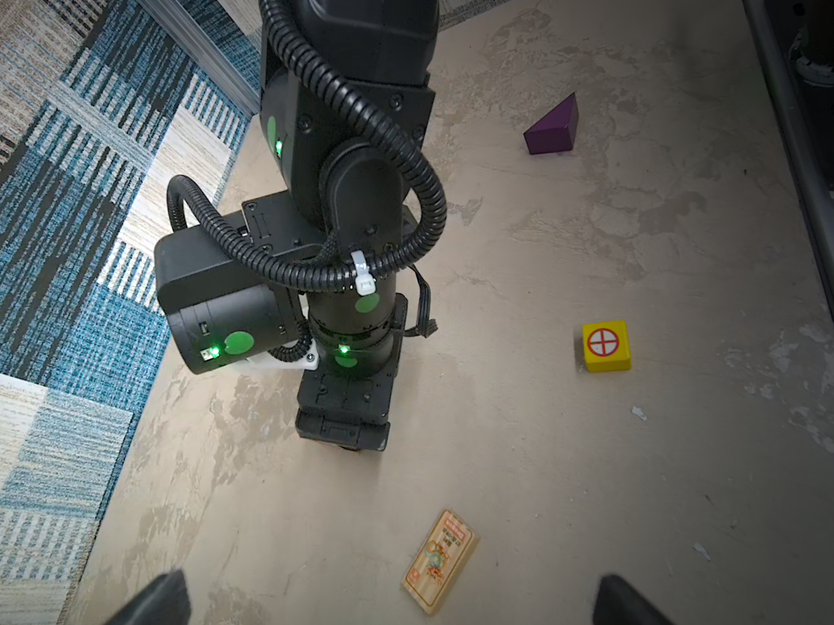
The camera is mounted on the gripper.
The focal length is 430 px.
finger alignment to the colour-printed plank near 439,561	3.8 centimetres right, 20.4 centimetres down
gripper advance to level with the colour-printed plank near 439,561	14.1 centimetres
